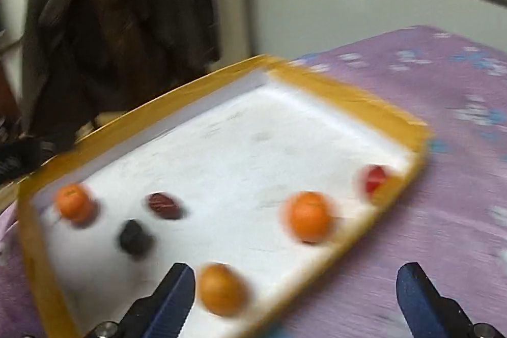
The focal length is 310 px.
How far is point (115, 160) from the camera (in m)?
0.278
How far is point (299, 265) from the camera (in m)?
0.207
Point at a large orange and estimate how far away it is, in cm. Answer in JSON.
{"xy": [74, 202], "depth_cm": 20.9}
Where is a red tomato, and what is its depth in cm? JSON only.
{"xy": [374, 178], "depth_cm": 23.7}
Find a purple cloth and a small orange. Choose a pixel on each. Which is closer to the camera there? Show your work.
Purple cloth: pixel (475, 176), depth ~ 26.6 cm
Small orange: pixel (222, 289), depth ~ 16.7 cm
Depths: 16.7 < 26.6
Closer to the camera: small orange
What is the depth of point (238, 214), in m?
0.238
